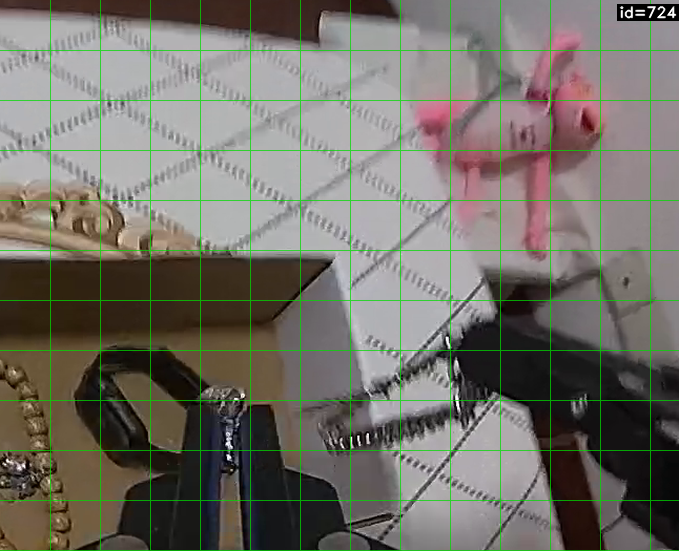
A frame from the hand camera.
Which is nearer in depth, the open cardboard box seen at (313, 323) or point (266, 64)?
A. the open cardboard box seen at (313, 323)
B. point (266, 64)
A. the open cardboard box seen at (313, 323)
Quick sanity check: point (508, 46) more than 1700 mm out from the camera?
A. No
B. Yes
A. No
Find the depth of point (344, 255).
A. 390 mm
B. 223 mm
A. 390 mm
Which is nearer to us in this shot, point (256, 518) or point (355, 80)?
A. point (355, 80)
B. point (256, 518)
B. point (256, 518)
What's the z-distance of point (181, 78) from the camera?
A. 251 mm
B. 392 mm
B. 392 mm
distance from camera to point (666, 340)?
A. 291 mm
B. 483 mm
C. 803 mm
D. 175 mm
C. 803 mm
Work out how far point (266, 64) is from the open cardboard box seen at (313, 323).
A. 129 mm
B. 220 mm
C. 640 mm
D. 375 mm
B. 220 mm
